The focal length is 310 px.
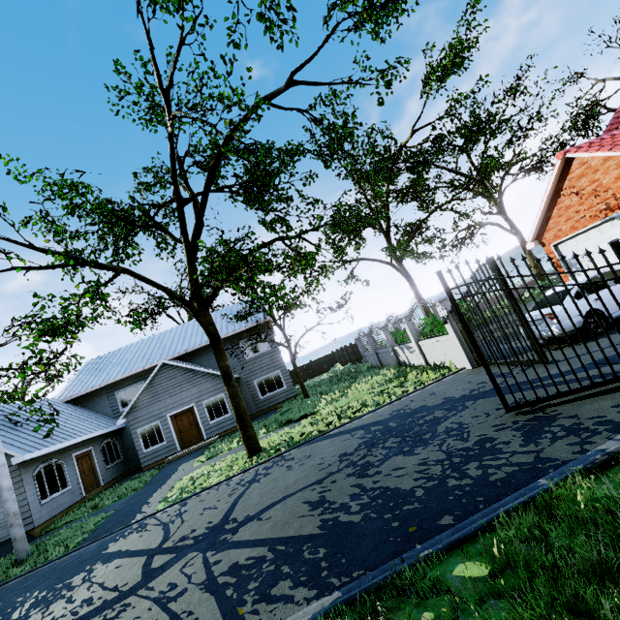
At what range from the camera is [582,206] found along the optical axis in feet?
41.1

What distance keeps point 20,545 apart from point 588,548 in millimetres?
14797

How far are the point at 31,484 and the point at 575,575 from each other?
61.4ft

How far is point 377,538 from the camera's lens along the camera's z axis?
3.91 metres

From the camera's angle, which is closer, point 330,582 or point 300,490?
point 330,582

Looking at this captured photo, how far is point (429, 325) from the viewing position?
13.2 m

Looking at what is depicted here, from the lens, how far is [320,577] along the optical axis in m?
3.65

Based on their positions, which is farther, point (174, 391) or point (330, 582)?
point (174, 391)

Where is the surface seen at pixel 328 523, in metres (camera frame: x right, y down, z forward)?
(0.29, 3.24, 4.70)

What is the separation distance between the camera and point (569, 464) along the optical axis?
378 centimetres

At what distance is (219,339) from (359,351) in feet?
47.4

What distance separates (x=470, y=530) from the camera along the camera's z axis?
10.9 ft

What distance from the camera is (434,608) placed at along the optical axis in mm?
2672

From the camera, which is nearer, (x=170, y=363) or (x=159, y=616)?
(x=159, y=616)

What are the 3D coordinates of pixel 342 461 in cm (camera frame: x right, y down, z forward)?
(73, 341, 697)

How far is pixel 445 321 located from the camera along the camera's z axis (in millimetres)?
10680

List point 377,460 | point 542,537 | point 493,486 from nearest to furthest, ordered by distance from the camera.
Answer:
point 542,537, point 493,486, point 377,460

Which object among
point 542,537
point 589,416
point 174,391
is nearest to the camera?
point 542,537

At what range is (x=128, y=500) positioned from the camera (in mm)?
12281

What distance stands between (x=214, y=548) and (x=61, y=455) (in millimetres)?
15113

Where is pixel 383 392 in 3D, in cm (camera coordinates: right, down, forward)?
(282, 320, 1196)

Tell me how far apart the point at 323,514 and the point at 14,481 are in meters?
15.5

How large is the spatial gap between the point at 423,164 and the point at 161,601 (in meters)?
28.1
